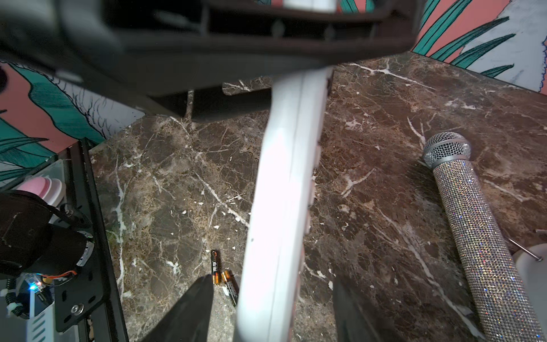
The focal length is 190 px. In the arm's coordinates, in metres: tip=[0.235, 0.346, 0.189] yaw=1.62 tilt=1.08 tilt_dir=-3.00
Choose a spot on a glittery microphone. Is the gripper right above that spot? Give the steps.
Glittery microphone: at (479, 236)
Spot straight below the gripper: (269, 286)
Gap right in the picture ~ 0.208 m
Gap up in the picture ~ 0.053 m
Picture right, in the arm's axes = (cos(yaw), sin(yaw)) = (cos(1.62), sin(1.62)) = (-0.049, 0.999)
Picture up, in the arm's axes = (-sin(yaw), cos(yaw)) = (-0.999, -0.049)
Move = gap right * picture right + gap up * picture up = 0.208 * (-0.049, 0.999) + 0.053 * (-0.999, -0.049) = (-0.063, 0.205) m
Goal = tip + move = (0.235, 0.346) + (-0.063, 0.205) = (0.172, 0.551) m
Length of the move = sqrt((-0.063)**2 + 0.205**2) = 0.214 m
Lined up (within 0.02 m)? 0.214 >= 0.02, so no
